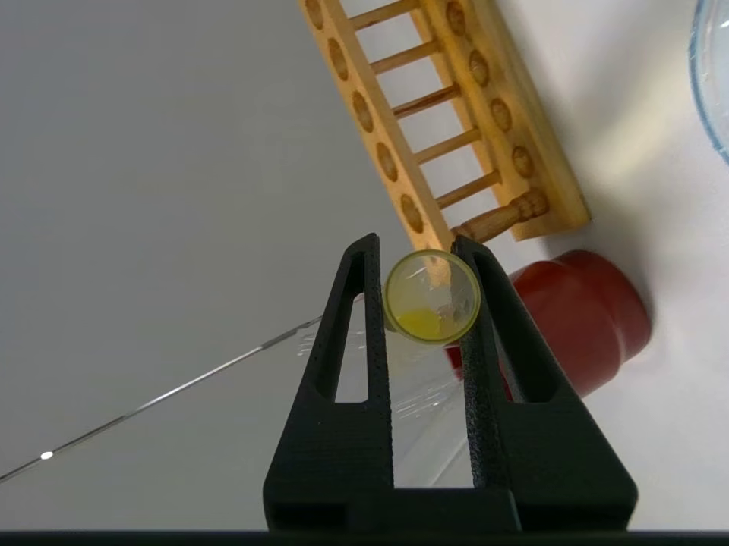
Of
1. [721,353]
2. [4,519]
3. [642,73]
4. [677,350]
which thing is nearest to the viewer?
[642,73]

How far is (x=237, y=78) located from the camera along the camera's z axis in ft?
1.47

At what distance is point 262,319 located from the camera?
0.44m

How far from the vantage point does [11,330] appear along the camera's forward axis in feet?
1.30

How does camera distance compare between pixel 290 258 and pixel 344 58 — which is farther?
pixel 290 258

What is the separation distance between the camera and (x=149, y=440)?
0.42 m

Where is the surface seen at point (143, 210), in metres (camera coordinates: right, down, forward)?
(-0.190, -0.054, 0.424)

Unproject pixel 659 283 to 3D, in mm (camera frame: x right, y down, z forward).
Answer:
(149, 5, 242)

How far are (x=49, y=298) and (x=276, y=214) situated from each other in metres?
0.20

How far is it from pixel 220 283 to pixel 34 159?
0.589ft

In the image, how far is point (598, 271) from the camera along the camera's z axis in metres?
0.26

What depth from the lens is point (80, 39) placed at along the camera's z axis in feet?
1.36

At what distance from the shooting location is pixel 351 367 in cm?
46.1

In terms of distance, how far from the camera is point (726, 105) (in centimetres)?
17.0

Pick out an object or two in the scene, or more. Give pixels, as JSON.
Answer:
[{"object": "tube", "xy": [432, 298]}]

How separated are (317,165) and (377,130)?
218 mm

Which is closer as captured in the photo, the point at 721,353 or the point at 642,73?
the point at 642,73

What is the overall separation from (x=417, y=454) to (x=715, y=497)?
25.1 centimetres
